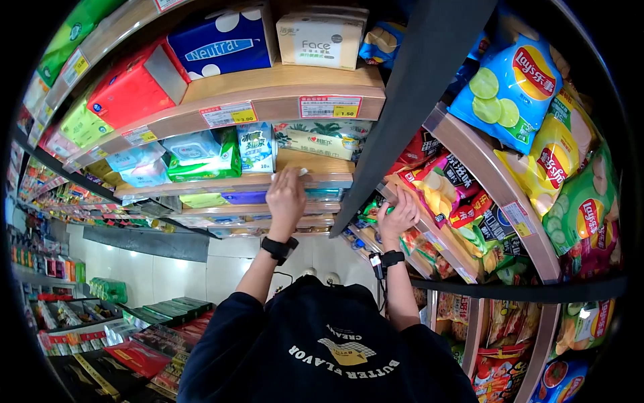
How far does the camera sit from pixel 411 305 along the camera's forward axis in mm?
365

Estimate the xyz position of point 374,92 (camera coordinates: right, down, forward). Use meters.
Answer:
(0.061, -0.129, 0.205)

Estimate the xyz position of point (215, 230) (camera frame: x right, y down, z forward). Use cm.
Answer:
(-63.9, 15.0, 113.6)

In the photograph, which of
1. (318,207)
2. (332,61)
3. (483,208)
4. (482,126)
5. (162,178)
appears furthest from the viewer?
(318,207)

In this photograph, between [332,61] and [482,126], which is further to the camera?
[332,61]

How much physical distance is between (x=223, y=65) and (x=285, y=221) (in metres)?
0.293

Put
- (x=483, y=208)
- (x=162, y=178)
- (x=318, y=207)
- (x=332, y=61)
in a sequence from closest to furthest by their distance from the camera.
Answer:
(x=332, y=61) < (x=483, y=208) < (x=162, y=178) < (x=318, y=207)

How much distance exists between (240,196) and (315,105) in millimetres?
473

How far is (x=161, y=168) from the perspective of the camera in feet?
1.261

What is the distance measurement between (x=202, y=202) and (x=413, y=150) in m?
0.638

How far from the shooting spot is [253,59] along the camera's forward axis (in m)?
0.211

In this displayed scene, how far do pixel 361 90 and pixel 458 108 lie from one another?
11.8 centimetres

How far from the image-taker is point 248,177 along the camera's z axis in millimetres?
457

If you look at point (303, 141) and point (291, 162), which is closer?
point (303, 141)

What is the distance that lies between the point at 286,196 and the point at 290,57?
23.9 cm

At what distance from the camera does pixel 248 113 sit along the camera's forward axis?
8.66 inches

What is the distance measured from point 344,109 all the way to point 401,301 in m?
0.370

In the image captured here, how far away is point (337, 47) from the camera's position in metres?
0.192

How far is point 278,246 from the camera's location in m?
0.393

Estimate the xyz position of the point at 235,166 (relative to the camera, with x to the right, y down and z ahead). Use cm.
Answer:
(-18.5, -8.5, 41.5)

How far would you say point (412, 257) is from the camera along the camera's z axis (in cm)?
62.4

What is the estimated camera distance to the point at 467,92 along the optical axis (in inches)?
6.33

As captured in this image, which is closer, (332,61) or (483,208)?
(332,61)
